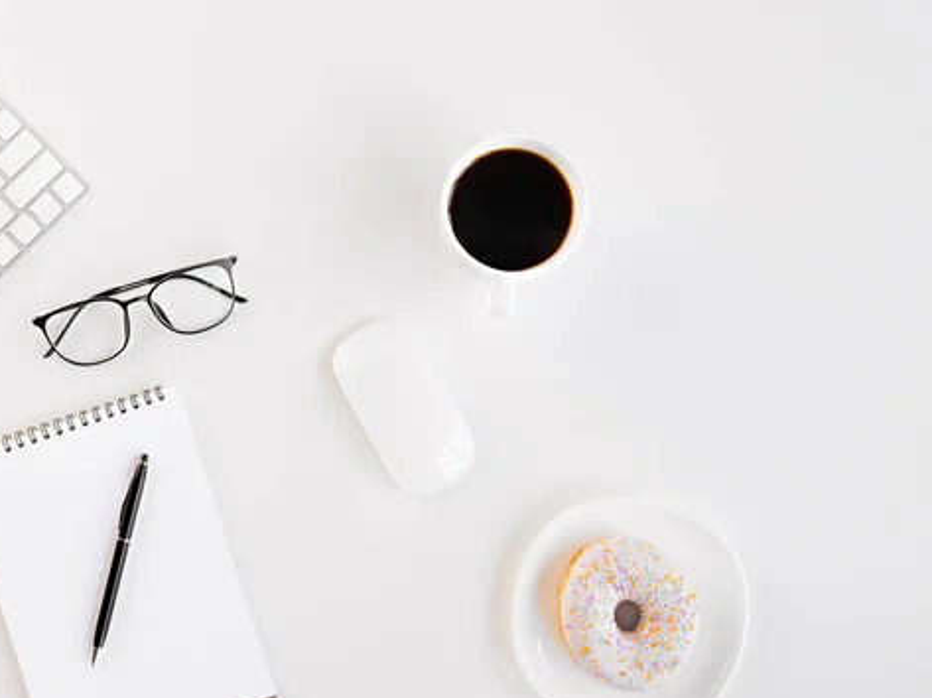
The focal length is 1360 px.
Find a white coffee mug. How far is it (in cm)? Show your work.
Location: (515, 277)
Opposite edges: (503, 316), (525, 139)
Size in pixels = sqrt((525 - 503)**2 + (316 - 139)**2) = 178 px
True size ~ 11.1 cm
Distance from the camera = focal length * true size / size in pixels = 1360 * 11.1 / 178 = 84.8 cm
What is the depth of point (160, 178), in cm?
89.1
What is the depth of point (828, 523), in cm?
90.5
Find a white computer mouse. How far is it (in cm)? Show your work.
Location: (404, 407)
Opposite edges: (361, 330), (448, 486)
Size in pixels = sqrt((448 - 361)**2 + (486 - 330)**2) = 179 px
True size ~ 11.5 cm
Distance from the camera = focal length * true size / size in pixels = 1360 * 11.5 / 179 = 87.4 cm
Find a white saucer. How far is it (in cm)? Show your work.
Location: (710, 631)
Opposite edges: (519, 572), (737, 663)
Size in pixels = sqrt((737 - 519)**2 + (663 - 572)**2) = 236 px
True size ~ 15.5 cm
Distance from the camera = focal length * true size / size in pixels = 1360 * 15.5 / 236 = 89.3 cm
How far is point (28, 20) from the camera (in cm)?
89.2
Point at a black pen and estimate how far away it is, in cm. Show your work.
Location: (121, 553)
Opposite edges: (93, 665), (144, 456)
Size in pixels = sqrt((144 - 93)**2 + (665 - 456)**2) = 215 px
True size ~ 13.9 cm
Distance from the camera = focal length * true size / size in pixels = 1360 * 13.9 / 215 = 87.9 cm
